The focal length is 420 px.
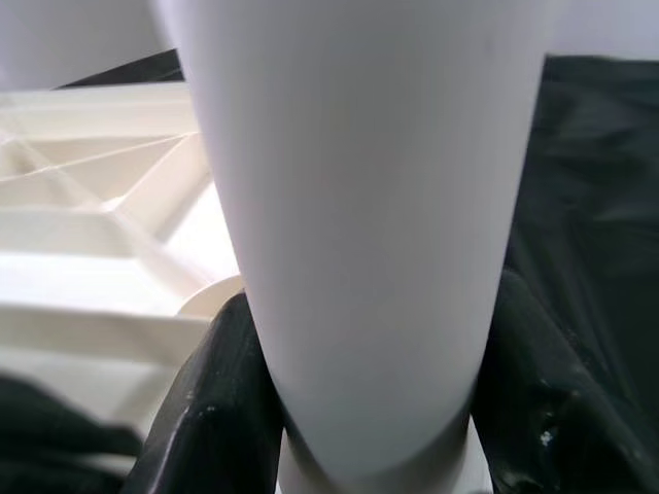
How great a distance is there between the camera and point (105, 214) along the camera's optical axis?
210 millimetres

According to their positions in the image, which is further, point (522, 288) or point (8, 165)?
point (8, 165)

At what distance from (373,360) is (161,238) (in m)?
0.18

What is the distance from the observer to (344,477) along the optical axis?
6.4 centimetres

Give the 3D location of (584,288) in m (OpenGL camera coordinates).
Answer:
(0.099, -0.019, -0.164)

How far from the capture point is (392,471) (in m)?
0.06

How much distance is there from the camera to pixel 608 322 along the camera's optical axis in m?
0.15

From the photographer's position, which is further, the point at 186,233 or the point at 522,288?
the point at 186,233

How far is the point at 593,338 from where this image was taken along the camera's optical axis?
0.14 metres

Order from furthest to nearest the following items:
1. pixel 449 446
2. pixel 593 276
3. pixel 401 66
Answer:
pixel 593 276
pixel 449 446
pixel 401 66

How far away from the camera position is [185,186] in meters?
0.24

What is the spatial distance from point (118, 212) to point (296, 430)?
18.8 cm

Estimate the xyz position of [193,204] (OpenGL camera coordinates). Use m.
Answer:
(-0.076, 0.020, -0.228)

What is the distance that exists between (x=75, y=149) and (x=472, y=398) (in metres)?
0.29

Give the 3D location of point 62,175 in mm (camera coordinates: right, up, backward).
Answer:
(-162, 40, -249)

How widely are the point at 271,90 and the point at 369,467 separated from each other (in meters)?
0.05

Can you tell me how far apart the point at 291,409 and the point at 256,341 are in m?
0.01

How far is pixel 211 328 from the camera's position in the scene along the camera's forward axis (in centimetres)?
6.7

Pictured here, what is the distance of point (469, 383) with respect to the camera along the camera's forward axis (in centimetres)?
6.1

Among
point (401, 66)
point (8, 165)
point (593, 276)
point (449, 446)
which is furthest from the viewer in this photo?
point (8, 165)

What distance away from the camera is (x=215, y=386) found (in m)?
0.06

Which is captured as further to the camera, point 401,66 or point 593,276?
point 593,276
